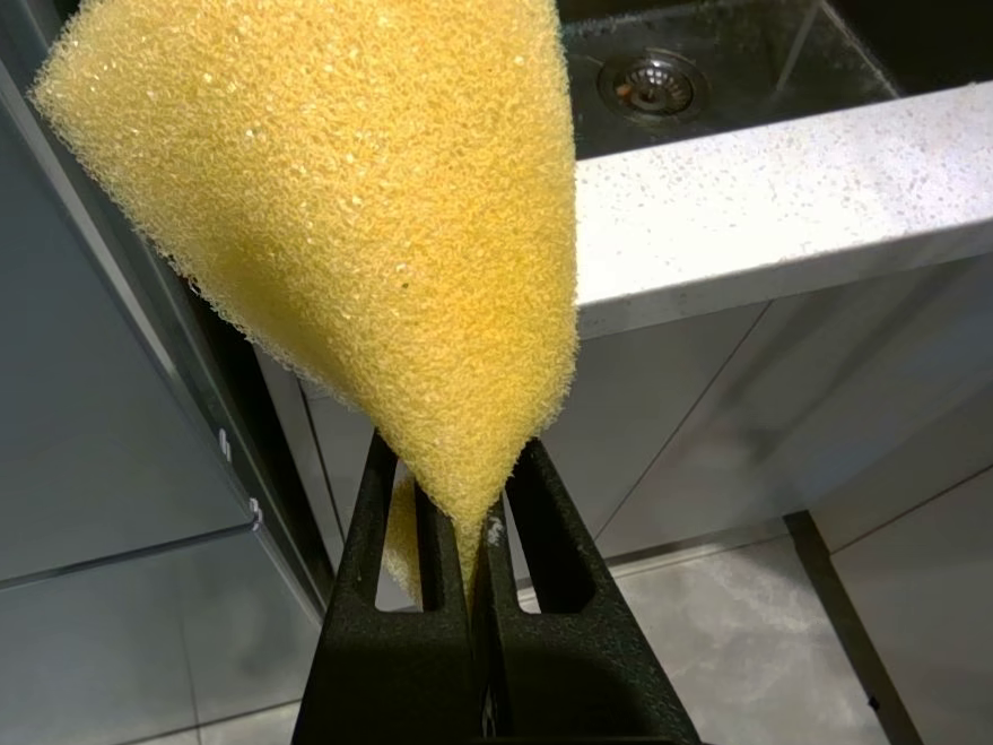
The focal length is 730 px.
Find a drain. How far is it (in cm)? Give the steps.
Position in the image: (652, 86)
Endpoints: (599, 87), (707, 87)
Size in the image = 707 − 599 = 108 px
Real size ≈ 11.4 cm
Depth = focal length × real size / size in the image = 730 × 11.4 / 108 = 77.1 cm
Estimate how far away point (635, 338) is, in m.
0.460
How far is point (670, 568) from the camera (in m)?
1.168
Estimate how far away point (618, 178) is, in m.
0.431
